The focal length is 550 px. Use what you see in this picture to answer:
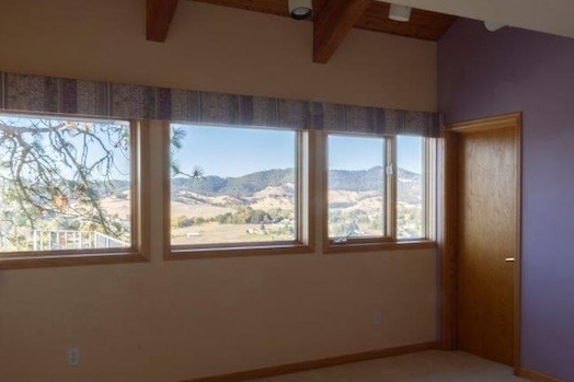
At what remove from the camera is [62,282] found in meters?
3.57

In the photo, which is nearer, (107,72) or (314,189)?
(107,72)

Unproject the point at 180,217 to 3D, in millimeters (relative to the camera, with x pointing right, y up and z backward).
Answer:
(-776, -192, -4027)

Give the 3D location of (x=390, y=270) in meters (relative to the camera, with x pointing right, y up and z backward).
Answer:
(0.90, -0.69, -4.69)

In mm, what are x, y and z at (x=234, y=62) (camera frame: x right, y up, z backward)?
(-383, 946, -4095)

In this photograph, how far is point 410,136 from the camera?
479 cm

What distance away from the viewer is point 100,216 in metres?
3.79

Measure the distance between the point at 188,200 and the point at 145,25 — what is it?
4.10 feet

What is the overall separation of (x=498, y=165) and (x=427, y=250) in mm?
982

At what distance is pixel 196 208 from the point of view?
4.09 m

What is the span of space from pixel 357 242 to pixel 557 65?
6.67ft

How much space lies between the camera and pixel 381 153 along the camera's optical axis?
4824 millimetres

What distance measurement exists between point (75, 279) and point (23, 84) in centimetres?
125

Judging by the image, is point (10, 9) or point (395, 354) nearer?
point (10, 9)

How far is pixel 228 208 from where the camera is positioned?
4.23 meters

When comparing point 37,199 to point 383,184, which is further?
point 383,184

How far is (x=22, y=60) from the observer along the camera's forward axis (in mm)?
3488

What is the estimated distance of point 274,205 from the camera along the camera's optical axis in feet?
14.4

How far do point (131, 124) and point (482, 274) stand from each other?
10.1 ft

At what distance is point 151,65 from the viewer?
3829 mm

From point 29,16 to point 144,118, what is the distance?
91 cm
